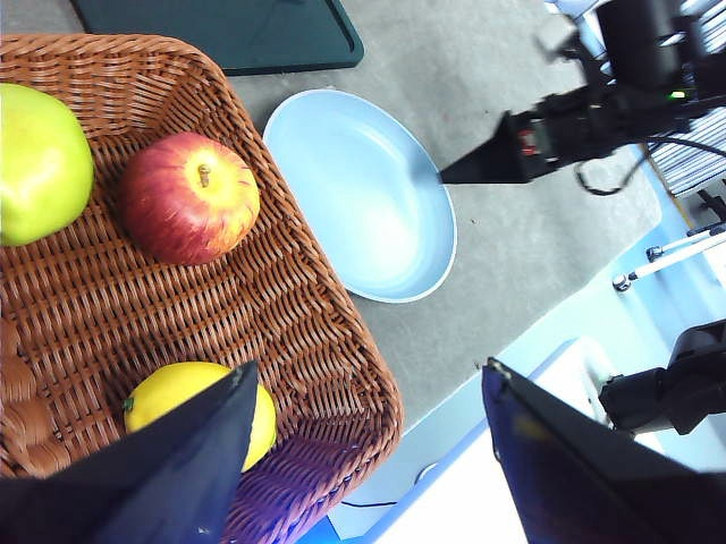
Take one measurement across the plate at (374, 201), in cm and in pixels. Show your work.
Actual size: about 20.0 cm
Edges: (315, 90), (426, 294)
Size in the image = sqrt((426 - 315)^2 + (294 - 90)^2) = 232 px
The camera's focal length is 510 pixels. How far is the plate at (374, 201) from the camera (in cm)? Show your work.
Distance from the camera = focal length * actual size / size in the image = 510 * 20.0 / 232 = 44.0 cm
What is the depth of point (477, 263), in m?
0.532
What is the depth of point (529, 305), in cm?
55.6
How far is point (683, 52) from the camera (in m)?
0.361
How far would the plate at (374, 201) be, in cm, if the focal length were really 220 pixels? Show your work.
Distance from the camera = focal length * actual size / size in the image = 220 * 20.0 / 232 = 19.0 cm
